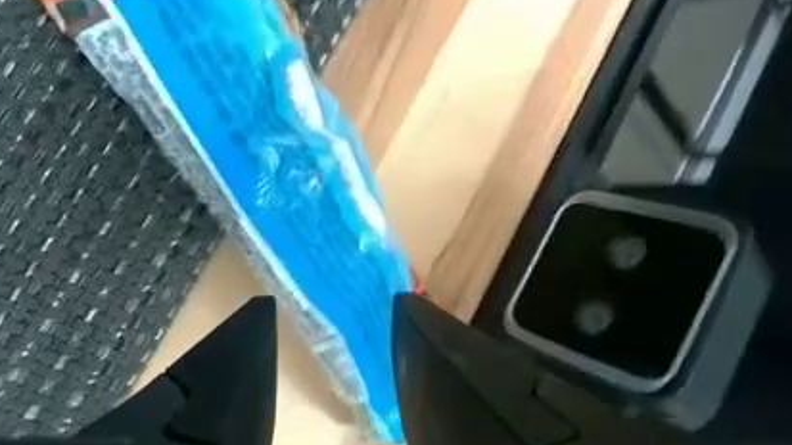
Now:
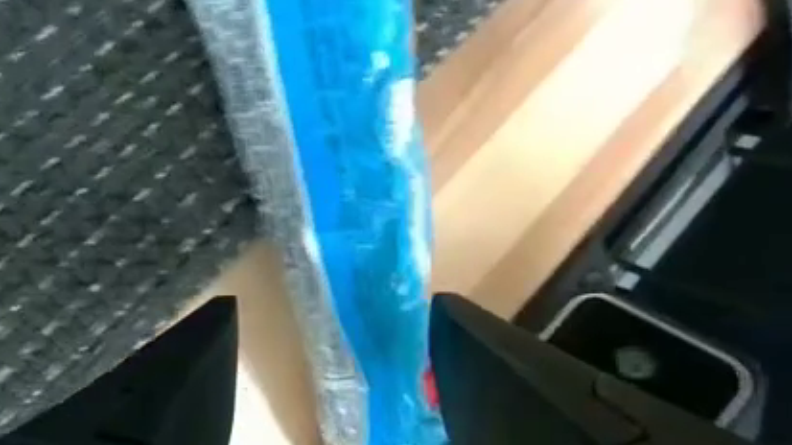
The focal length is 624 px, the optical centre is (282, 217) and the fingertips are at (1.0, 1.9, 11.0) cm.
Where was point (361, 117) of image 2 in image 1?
[259, 107]
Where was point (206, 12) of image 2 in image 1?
[100, 60]
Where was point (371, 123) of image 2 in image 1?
[272, 109]
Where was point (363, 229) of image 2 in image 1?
[297, 204]
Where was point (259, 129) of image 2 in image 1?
[177, 143]
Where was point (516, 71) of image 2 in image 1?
[429, 14]
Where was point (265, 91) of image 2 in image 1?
[166, 110]
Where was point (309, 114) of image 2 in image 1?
[207, 119]
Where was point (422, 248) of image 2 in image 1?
[371, 205]
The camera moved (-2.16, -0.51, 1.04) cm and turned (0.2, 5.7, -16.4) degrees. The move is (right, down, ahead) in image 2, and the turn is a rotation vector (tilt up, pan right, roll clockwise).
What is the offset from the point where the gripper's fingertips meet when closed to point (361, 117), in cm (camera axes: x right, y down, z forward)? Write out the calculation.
Match in image 1: (259, 107)
Lens distortion: small
With the camera's turn undone = (259, 107) rotated by (-0.2, -5.7, 16.4) degrees = (229, 98)
Shift in x = 229 - 361 = -132 px
Pixels from centre = 229 - 282 = -53 px
Depth = (focal length * move right - pixels from centre * move ahead) / shift = (624 * (-2.16) - (-53) * 1.04) / (-132) = (-1347.84 - (-55.12)) / (-132) = -1292.72 / (-132) = 9.8 cm
Right of the camera = (x - centre x) * depth / focal length = (361 - 282) * 9.8 / 624 = 1.2 cm
Down from the camera = (y - centre y) * depth / focal length = (117 - 217) * 9.8 / 624 = -1.6 cm
From the fingertips = (right, down, depth) - fingertips = (1.2, -1.6, 9.8) - (1.0, 1.9, 11.0) = (0.2, -3.5, -1.2) cm
Between the fingers? no
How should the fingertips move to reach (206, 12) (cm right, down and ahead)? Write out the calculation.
Match in image 1: (100, 60)
Lens distortion: small
With the camera's turn undone = (100, 60) rotated by (-0.2, -5.7, 16.4) degrees = (85, 2)
Shift in x = 85 - 206 = -121 px
Pixels from centre = 85 - 282 = -197 px
Depth = (focal length * move right - pixels from centre * move ahead) / shift = (624 * (-2.16) - (-197) * 1.04) / (-121) = (-1347.84 - (-204.88)) / (-121) = -1142.96 / (-121) = 9.4 cm
Right of the camera = (x - centre x) * depth / focal length = (206 - 282) * 9.4 / 624 = -1.1 cm
Down from the camera = (y - centre y) * depth / focal length = (12 - 217) * 9.4 / 624 = -3.1 cm
From the fingertips = (right, down, depth) - fingertips = (-1.1, -3.1, 9.4) - (1.0, 1.9, 11.0) = (-2.1, -5.0, -1.6) cm
Between the fingers? no
